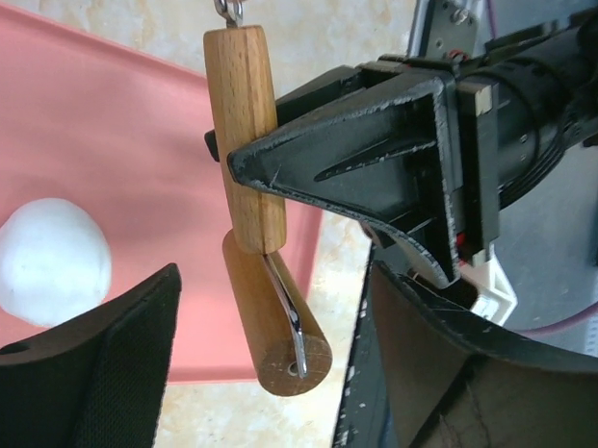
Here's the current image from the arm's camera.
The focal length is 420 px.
Question: Please find the distance between the dough at (47, 256) and the gripper's fingertips. Measure in centimetres. Round it. Answer in JSON.
Answer: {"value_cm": 15}

Question: Tell me how far into the scene the pink board at (19, 112) sits, measured from the camera. Measure in centimetres. Round it. Answer in JSON.
Answer: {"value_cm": 25}

Question: Fingertips: closer than 1cm to the handle at (266, 325)? Answer in JSON.
Answer: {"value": false}

